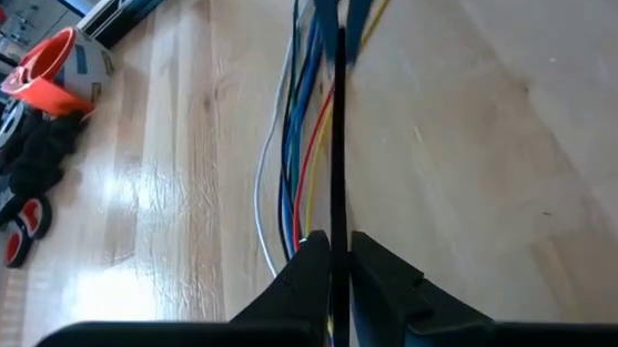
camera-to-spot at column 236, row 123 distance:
26 cm.
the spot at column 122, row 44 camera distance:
46 cm.
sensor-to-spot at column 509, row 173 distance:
15 cm.
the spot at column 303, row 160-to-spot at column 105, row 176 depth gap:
13 cm.
